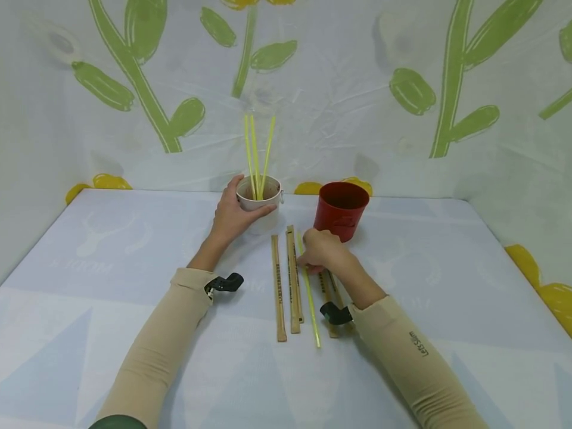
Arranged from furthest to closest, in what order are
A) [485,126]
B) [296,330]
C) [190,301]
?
[485,126], [296,330], [190,301]

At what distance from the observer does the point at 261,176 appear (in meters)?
0.59

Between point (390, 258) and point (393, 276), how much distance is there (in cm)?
4.3

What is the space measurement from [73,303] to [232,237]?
30.0 centimetres

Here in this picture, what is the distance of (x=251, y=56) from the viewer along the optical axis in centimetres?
51.5

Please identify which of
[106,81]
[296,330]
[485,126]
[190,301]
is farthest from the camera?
[485,126]

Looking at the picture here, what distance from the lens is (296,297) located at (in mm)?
507

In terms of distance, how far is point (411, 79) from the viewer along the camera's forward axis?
555mm

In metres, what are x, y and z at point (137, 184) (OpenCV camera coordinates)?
(-0.380, -0.086, 0.693)

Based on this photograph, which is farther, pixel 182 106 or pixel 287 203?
pixel 287 203

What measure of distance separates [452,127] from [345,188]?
0.952 feet

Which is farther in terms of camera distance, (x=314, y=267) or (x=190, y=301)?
(x=314, y=267)

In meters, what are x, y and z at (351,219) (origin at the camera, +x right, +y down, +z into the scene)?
(0.126, 0.011, 0.549)

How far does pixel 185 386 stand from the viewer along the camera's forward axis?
1.291ft

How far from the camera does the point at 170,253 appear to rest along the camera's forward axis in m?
0.57

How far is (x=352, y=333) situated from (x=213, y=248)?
279 mm

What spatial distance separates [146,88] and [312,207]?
1.515 feet

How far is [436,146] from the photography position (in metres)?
0.65

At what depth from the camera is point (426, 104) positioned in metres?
0.59

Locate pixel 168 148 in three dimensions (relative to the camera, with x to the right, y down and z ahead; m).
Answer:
(-0.269, -0.167, 0.626)

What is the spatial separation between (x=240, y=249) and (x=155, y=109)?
14.52 inches

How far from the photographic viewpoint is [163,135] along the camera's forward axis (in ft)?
1.98

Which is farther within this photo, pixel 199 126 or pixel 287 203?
pixel 287 203
